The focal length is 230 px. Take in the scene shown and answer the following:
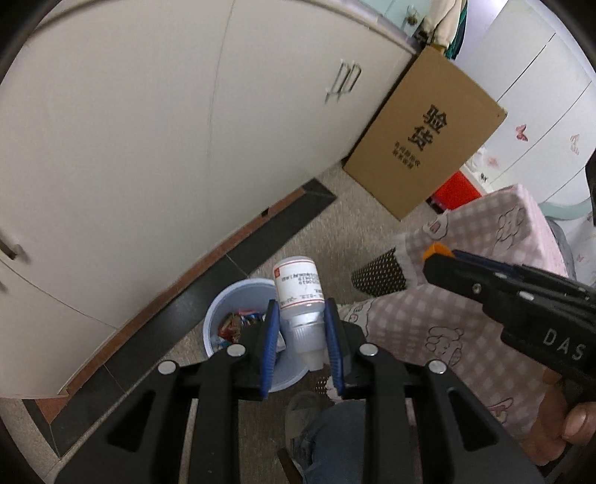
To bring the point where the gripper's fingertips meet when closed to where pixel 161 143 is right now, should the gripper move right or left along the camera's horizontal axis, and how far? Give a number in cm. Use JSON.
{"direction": "left", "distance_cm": 19.2}

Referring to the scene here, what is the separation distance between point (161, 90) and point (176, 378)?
287 millimetres

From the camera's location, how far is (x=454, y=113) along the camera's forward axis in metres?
0.66

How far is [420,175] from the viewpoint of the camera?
0.95 metres

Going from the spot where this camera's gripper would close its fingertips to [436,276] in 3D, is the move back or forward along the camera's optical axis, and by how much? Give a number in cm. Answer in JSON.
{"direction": "back", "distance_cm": 2.0}

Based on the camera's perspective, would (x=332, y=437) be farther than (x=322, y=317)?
Yes

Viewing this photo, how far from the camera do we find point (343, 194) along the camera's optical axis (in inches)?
43.80

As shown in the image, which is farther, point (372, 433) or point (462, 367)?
point (462, 367)

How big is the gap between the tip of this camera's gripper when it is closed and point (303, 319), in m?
0.02

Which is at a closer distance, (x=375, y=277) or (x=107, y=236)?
(x=107, y=236)

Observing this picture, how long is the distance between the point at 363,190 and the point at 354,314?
0.97 metres

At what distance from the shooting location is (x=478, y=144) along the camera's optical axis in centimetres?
68.1

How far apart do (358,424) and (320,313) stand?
225mm

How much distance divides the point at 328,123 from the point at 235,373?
73.7 cm

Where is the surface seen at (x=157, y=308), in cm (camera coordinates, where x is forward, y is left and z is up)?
(59.7, 44.4, -18.5)

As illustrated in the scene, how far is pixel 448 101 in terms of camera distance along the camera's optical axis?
647 millimetres

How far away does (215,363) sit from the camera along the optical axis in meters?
0.07

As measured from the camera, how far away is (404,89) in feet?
2.42

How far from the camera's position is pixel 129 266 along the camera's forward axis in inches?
14.89

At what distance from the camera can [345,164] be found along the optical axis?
1.22 metres

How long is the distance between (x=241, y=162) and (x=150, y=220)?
232 millimetres

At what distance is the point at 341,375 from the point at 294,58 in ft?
1.46

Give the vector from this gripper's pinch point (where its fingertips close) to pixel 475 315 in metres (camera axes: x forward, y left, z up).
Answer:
(0.061, -0.197, -0.040)

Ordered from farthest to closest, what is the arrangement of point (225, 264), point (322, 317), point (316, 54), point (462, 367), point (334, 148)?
1. point (334, 148)
2. point (225, 264)
3. point (316, 54)
4. point (462, 367)
5. point (322, 317)

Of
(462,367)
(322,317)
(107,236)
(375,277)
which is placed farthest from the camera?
(375,277)

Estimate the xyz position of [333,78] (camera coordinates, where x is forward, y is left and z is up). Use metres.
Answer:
(0.442, -0.082, 0.415)

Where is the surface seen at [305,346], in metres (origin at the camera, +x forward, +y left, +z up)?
(0.109, -0.003, -0.050)
